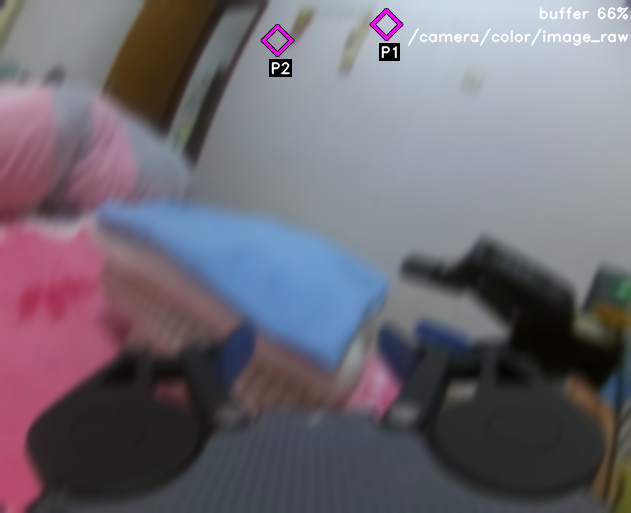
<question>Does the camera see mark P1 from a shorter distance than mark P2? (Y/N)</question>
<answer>Y.</answer>
